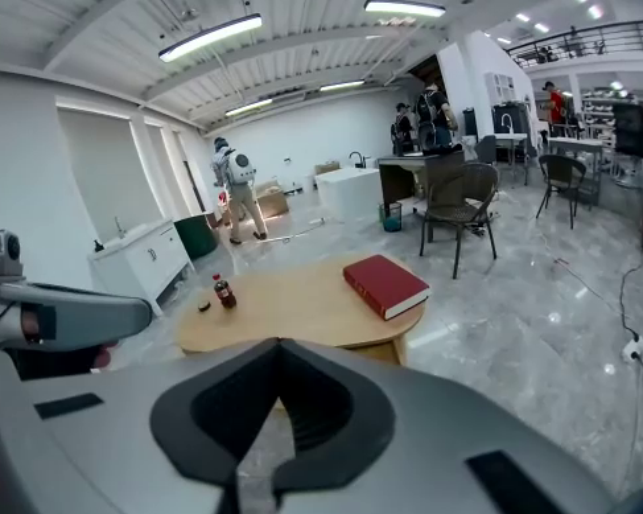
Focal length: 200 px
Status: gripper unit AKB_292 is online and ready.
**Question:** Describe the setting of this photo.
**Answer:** It is a large, bright indoor workspace with white walls and a shiny, marble-look floor.

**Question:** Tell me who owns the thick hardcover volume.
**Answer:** I can't tell who owns it from the photo.

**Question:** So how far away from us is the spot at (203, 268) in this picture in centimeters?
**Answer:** 232

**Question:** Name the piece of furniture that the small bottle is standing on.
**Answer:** A light wooden table

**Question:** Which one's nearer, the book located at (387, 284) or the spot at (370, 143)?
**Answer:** book located at (387, 284)

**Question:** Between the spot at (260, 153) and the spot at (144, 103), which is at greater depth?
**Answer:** spot at (260, 153)

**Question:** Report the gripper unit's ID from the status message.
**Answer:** The gripper unit's ID is AKB_292.

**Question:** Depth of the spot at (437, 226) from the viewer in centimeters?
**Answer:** 203

